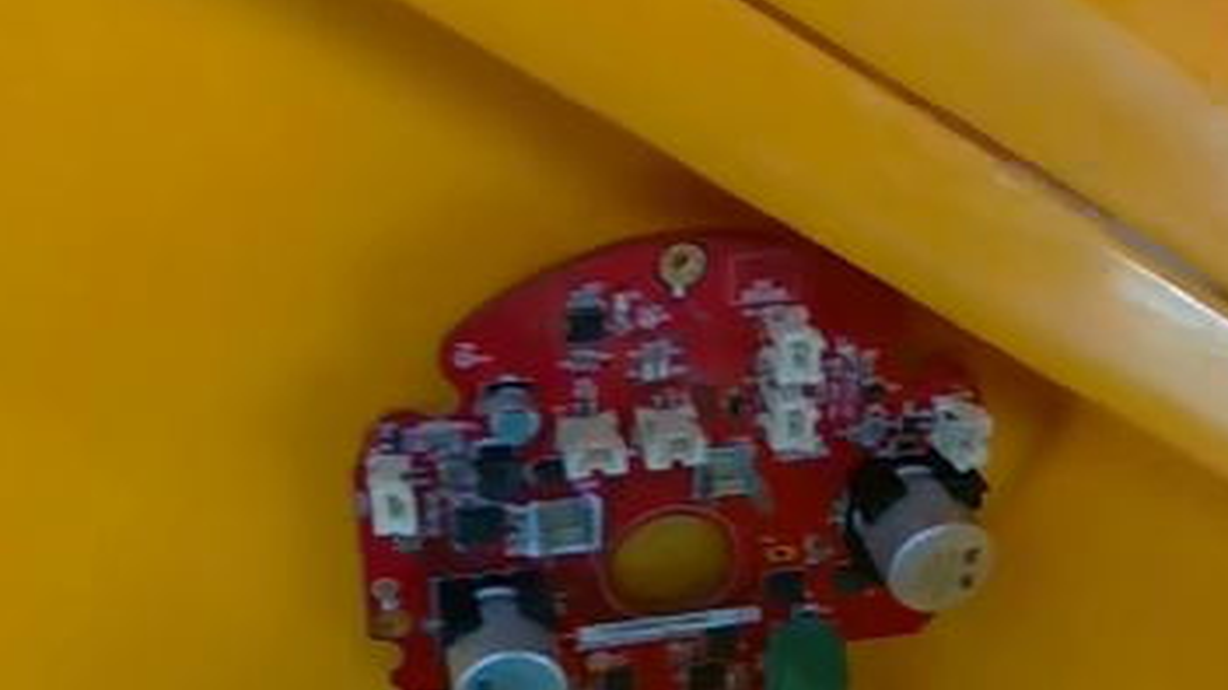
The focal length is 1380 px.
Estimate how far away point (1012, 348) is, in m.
0.135
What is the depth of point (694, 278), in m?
0.182
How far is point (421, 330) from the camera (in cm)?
19.6
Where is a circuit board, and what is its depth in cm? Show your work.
Position in the image: (760, 387)
Edge pixels: (357, 521), (980, 456)
Size in pixels = √((980 - 357)² + (521 - 456)²) = 626 px
True size ≈ 8.8 cm
Depth = focal length × true size / size in pixels = 1380 × 8.8 / 626 = 19.4 cm
